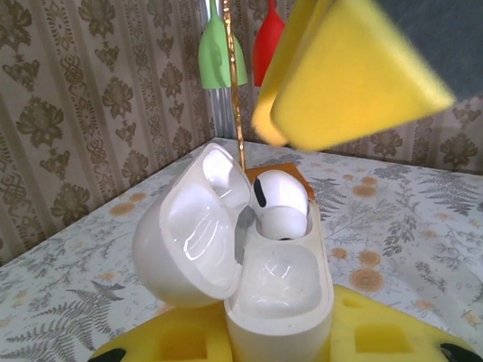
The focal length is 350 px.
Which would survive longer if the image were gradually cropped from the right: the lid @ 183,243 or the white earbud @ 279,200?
the lid
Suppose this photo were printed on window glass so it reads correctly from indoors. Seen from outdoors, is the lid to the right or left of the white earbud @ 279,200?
right
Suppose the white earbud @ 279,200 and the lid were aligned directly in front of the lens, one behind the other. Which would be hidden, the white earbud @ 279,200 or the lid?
the white earbud
